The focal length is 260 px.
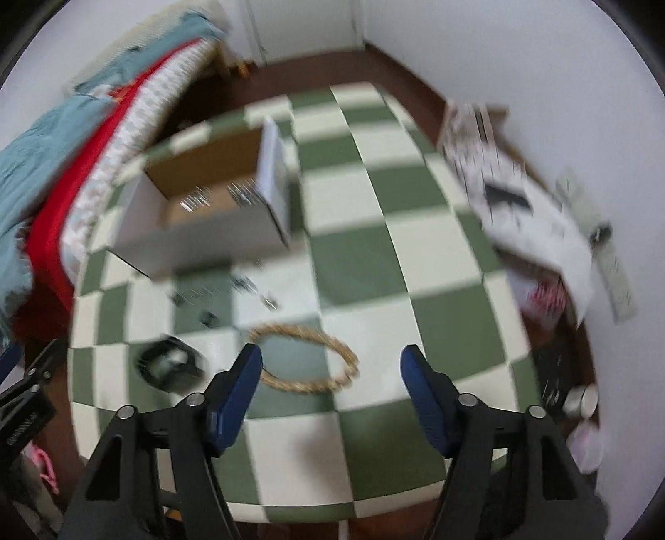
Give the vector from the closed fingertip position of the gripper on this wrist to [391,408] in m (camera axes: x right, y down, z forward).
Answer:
(0.045, 0.061, 0.047)

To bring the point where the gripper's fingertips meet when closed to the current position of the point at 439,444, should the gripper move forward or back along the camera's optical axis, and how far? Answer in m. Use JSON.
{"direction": "back", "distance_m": 0.066}

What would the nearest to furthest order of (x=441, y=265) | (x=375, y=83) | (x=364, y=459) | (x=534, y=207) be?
(x=364, y=459) < (x=441, y=265) < (x=534, y=207) < (x=375, y=83)

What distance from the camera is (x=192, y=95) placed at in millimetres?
1466

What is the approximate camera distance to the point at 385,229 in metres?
0.237

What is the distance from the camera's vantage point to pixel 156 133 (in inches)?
22.55

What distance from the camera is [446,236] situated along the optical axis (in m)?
0.228

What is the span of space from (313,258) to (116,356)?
0.848ft

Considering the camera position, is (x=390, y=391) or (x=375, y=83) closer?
(x=390, y=391)

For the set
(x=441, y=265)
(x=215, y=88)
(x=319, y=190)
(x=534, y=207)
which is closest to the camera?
(x=441, y=265)

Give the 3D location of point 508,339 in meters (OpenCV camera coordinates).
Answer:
(0.157, 0.051, 0.184)

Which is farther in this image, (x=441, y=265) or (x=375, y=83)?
(x=375, y=83)

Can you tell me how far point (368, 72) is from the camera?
1.257m

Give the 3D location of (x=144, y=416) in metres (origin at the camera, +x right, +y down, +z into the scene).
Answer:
(-0.067, 0.048, 0.064)

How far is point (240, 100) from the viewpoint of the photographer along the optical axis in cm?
124.7

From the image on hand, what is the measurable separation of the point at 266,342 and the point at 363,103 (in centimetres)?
37.5

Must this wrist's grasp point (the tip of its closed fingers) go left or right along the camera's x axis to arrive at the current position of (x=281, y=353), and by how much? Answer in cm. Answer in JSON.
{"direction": "left", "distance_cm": 4.1}

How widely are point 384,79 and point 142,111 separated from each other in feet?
4.454

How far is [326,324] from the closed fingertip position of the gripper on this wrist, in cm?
7.9

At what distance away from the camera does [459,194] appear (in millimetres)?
247

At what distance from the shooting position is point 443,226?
233 millimetres

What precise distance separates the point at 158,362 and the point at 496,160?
90.1 cm

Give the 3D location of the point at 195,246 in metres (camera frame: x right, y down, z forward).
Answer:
(-0.125, -0.032, 0.212)

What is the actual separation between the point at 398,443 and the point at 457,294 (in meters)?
0.134

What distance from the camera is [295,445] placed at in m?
0.171

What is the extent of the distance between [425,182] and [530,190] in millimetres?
568

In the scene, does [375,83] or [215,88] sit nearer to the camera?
[375,83]
